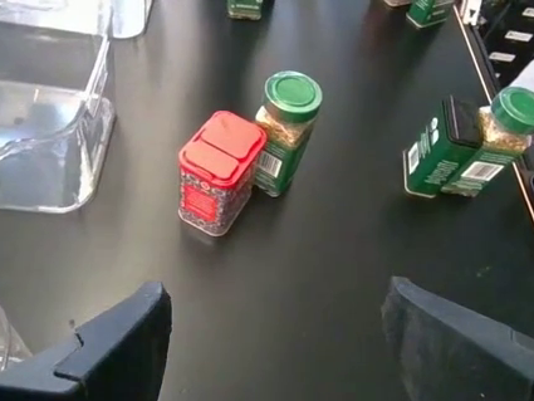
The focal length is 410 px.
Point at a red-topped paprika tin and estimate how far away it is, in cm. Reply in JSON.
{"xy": [219, 155], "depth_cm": 29.2}
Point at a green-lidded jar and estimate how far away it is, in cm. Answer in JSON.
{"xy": [292, 101], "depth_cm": 29.7}
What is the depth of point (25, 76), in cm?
41.8
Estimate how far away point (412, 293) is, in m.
0.094
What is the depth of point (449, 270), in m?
0.373
